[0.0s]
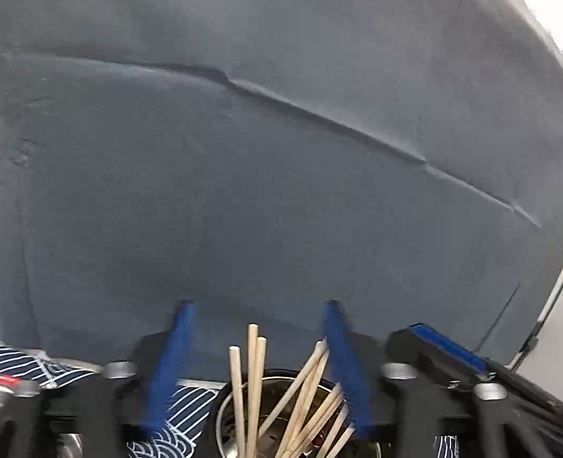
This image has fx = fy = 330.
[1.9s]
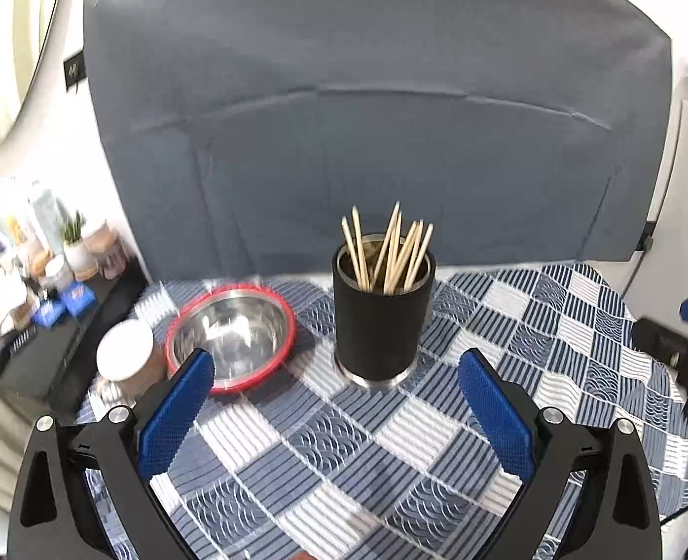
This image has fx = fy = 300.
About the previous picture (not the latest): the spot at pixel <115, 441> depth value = 5.2 centimeters
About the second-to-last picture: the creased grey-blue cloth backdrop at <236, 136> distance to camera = 24.8 centimeters
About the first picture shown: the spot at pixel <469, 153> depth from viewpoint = 32.5 centimeters
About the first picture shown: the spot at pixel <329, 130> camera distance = 26.8 centimeters
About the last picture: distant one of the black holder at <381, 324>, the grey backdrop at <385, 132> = The grey backdrop
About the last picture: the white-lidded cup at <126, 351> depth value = 32.8 centimeters
